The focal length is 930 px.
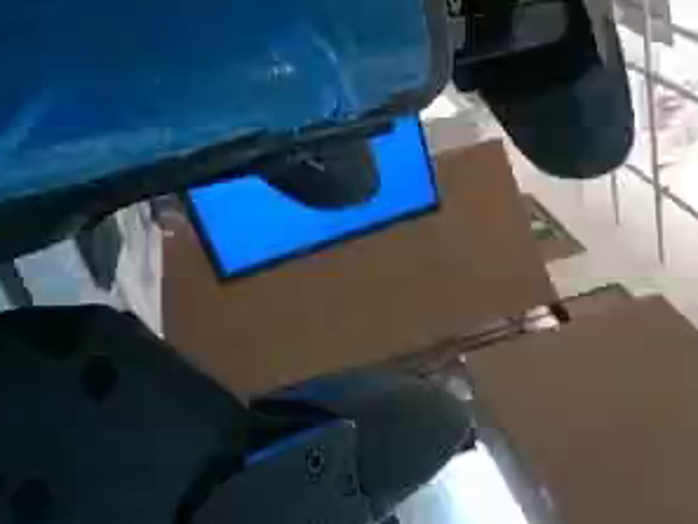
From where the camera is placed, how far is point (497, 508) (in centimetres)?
303.3

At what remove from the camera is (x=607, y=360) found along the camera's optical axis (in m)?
3.307

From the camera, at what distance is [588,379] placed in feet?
10.627

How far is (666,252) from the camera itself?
4.655 m

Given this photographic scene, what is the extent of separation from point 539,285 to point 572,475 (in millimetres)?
623

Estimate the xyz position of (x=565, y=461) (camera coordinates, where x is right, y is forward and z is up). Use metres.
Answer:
(0.709, 2.928, -0.654)

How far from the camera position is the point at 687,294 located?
4291 millimetres

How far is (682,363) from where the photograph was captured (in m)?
3.216

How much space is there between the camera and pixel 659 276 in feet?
14.695

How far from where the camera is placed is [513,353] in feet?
11.279

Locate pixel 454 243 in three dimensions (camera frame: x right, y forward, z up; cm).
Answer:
(33.4, 288.8, 5.6)

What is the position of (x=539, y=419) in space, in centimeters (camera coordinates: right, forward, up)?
(66.0, 311.3, -54.5)

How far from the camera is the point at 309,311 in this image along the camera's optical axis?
2.932 m
